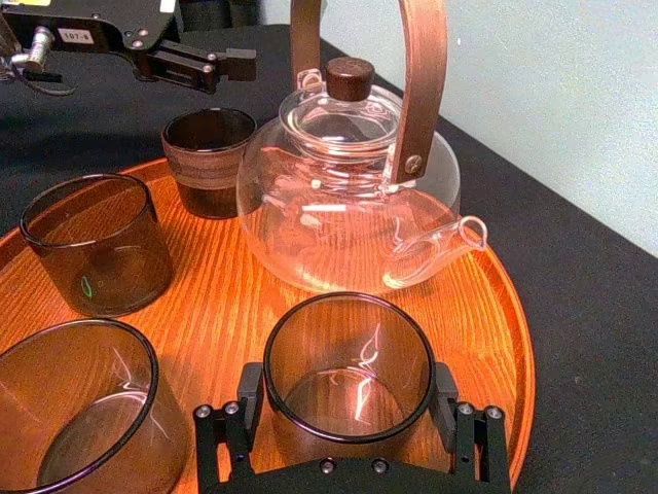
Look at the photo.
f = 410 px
Q1. The point at (344, 357) and the point at (141, 184): which is further from the camera?
A1. point at (141, 184)

Q2. does the point at (111, 92) sit closer to the lens than the point at (299, 287) does
A2. no

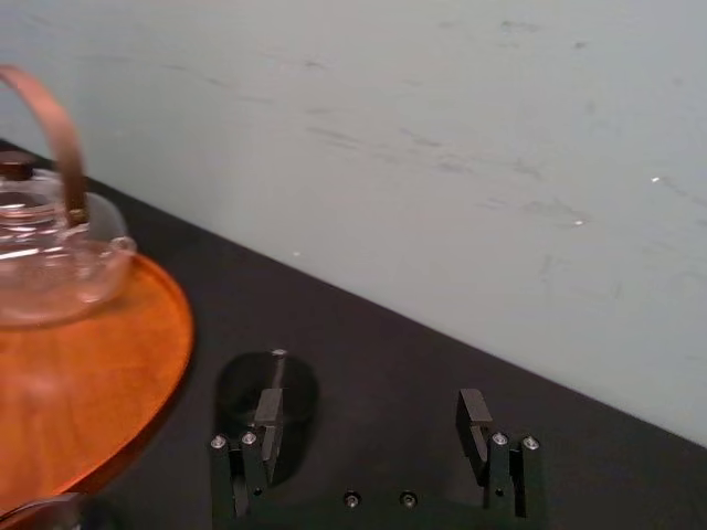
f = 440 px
Q3. The point at (544, 400) and the point at (326, 188): which is further from the camera?
A3. point at (326, 188)

Q4. does the point at (663, 152) sit closer to the lens than the point at (318, 181) does
A4. yes

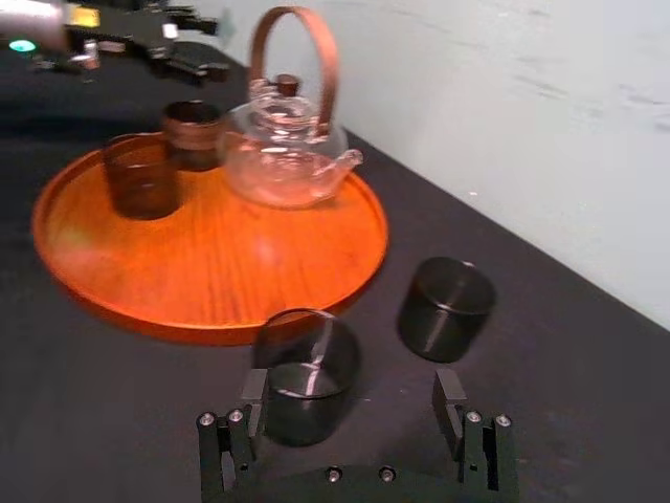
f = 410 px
Q5. The point at (367, 309) and the point at (129, 66): which is further from the camera?
A5. point at (129, 66)

Q6. does the point at (534, 329) sit closer to the lens than the point at (505, 165) does
A6. yes

